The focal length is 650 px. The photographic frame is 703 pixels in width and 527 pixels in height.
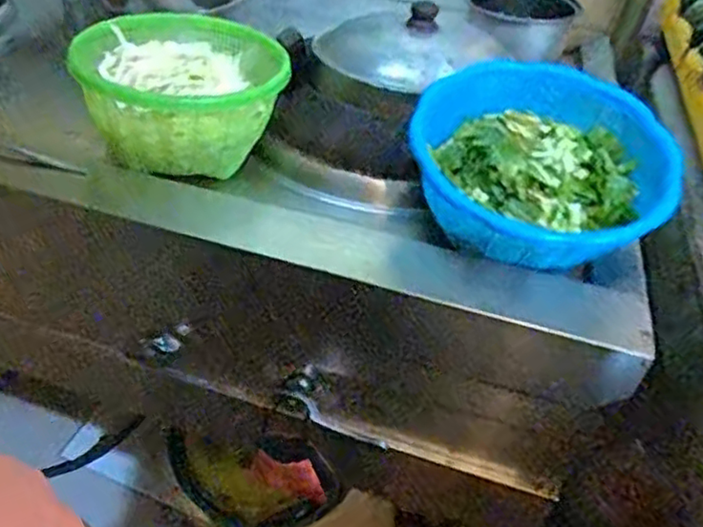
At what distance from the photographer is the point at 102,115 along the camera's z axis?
25.12 inches

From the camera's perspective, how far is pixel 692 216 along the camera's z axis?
682 millimetres

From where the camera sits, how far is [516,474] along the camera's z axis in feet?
2.351

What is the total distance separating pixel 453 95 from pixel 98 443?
3.127 feet

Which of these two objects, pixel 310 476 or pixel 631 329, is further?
pixel 310 476

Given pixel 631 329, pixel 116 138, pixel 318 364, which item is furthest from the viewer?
pixel 318 364

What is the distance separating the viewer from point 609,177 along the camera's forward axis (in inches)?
24.41

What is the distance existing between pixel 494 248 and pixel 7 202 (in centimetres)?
47.3

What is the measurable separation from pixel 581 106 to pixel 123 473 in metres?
0.986

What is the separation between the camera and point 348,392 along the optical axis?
0.707m

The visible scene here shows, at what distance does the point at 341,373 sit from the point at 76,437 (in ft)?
2.401

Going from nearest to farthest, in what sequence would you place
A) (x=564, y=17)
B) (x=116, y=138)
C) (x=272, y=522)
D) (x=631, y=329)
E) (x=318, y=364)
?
1. (x=631, y=329)
2. (x=116, y=138)
3. (x=318, y=364)
4. (x=564, y=17)
5. (x=272, y=522)

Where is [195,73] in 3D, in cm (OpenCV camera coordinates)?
(-18.1, -21.7, 72.6)

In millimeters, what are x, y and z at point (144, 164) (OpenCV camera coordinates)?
(-220, -104, 663)

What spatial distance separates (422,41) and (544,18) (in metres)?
0.285

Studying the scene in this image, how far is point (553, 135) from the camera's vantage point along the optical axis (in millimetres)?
631

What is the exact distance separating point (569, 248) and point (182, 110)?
0.365m

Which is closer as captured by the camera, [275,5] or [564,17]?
[564,17]

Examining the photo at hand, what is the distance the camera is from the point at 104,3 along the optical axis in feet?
3.461

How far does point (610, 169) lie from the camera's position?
0.633m

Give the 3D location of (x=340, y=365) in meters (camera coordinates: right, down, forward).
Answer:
(-0.015, 0.111, 0.711)

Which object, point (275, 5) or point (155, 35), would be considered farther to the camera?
point (275, 5)

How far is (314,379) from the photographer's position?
708mm
